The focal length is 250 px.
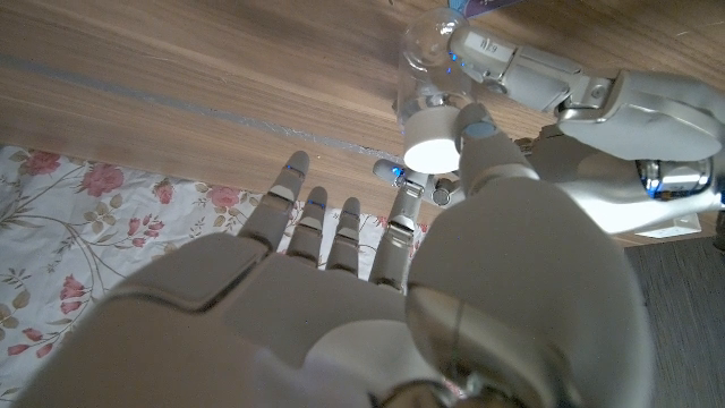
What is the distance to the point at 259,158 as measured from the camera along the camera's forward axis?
0.404 m

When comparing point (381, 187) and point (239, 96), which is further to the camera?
point (381, 187)

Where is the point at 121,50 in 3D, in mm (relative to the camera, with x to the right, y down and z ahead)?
(-229, -140, 234)

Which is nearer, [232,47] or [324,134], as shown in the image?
[232,47]

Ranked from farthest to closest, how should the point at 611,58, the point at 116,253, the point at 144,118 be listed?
the point at 116,253 > the point at 144,118 > the point at 611,58

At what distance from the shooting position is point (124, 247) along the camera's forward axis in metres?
0.465

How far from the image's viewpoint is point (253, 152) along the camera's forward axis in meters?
0.388

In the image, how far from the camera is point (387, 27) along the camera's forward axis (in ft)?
0.643

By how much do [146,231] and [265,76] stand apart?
1.408ft

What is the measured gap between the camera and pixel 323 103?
0.913 ft

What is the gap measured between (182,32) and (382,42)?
0.169 m

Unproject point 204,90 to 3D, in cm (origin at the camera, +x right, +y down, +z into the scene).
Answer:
(-17.8, -12.4, 27.4)

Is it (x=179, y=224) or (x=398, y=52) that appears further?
(x=179, y=224)

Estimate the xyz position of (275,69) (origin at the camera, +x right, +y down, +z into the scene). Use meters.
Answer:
(-0.088, -0.127, 0.241)

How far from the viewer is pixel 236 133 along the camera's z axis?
34.6 centimetres

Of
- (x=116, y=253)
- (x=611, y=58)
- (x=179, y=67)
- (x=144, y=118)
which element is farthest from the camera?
(x=116, y=253)

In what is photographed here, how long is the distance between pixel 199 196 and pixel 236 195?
6.8 cm

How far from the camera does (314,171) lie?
43.4cm

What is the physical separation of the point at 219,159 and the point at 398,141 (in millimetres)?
300

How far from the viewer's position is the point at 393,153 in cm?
36.0

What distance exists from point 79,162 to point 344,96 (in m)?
0.550

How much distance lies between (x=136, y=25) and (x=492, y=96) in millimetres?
323

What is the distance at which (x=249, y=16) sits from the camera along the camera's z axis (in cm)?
19.6
